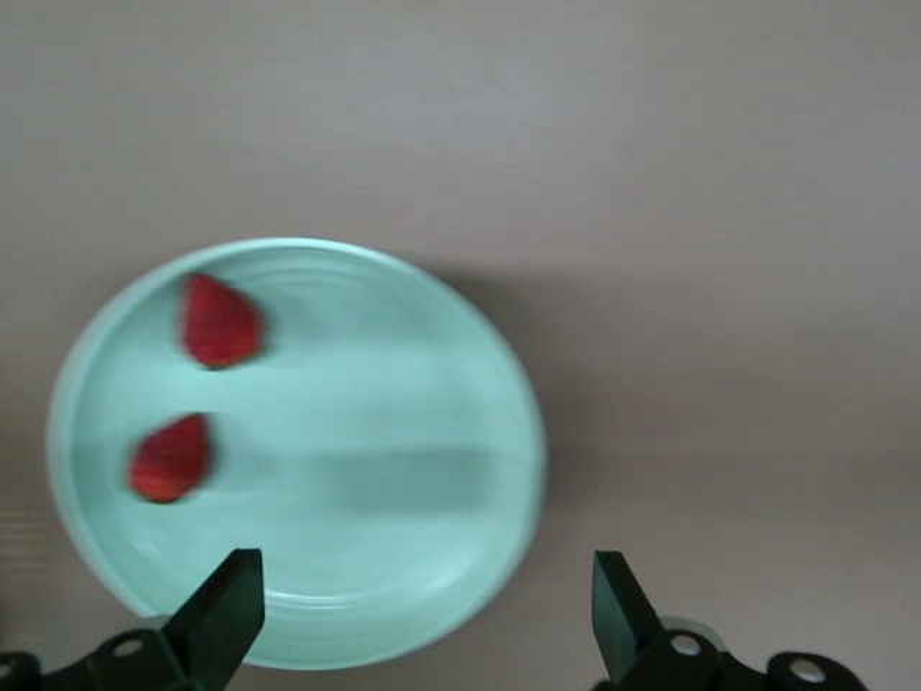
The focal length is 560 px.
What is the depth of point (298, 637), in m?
0.264
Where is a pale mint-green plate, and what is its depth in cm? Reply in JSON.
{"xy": [379, 439], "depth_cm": 25.3}
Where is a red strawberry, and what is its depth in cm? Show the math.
Location: (170, 459)
Edge pixels: (157, 430), (187, 491)
Size in pixels = sqrt((187 - 157)^2 + (491 - 430)^2) = 68 px
Physical size: about 2.9 cm
Depth = focal length * physical size / size in pixels = 560 * 2.9 / 68 = 23.9 cm
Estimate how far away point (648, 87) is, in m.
0.225
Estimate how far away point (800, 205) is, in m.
0.241
